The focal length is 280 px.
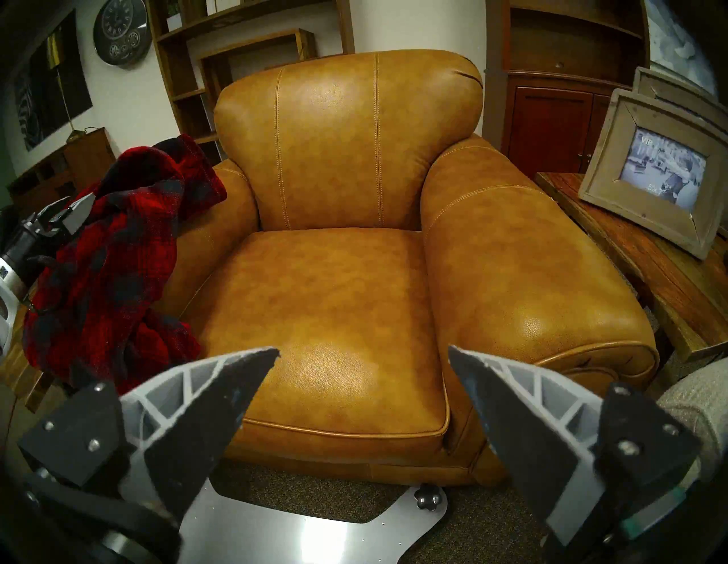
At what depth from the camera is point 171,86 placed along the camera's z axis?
1392 millimetres

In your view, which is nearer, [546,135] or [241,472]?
[241,472]

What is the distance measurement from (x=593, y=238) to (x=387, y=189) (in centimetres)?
48.7

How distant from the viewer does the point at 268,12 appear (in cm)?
128.1

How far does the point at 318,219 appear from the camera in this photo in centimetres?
79.7

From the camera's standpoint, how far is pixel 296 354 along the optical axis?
17.16 inches

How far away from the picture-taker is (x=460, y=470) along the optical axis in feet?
1.45

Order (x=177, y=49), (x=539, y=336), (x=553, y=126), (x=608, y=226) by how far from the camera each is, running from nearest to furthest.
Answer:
1. (x=539, y=336)
2. (x=608, y=226)
3. (x=553, y=126)
4. (x=177, y=49)

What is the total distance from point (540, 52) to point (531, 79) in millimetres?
449

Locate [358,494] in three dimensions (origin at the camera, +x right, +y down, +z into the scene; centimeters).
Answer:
(-0.4, 52.2, 60.4)

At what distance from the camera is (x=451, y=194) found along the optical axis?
0.54 meters

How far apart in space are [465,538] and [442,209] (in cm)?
71.2

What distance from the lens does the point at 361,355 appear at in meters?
0.42

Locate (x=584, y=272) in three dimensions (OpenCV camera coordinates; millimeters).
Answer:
(262, -5, 291)

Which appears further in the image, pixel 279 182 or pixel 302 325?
pixel 279 182

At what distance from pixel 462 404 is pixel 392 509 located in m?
0.44

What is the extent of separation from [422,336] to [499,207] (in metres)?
0.24

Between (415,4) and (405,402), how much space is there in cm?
185.5

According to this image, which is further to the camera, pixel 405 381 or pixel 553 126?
pixel 553 126

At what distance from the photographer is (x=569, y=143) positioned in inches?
48.00

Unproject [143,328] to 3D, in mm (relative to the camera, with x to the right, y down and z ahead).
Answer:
(-323, 78, 375)

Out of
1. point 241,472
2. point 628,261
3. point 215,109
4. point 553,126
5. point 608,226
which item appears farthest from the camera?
point 553,126

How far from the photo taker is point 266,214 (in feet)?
2.76
